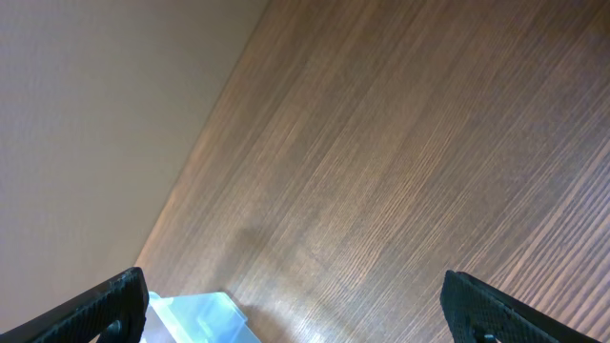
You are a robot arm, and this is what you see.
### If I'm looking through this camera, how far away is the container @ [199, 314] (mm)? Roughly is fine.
421 mm

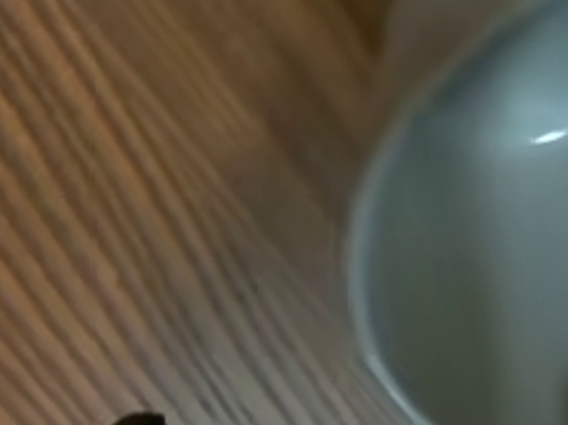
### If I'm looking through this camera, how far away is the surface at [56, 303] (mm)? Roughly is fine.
201 mm

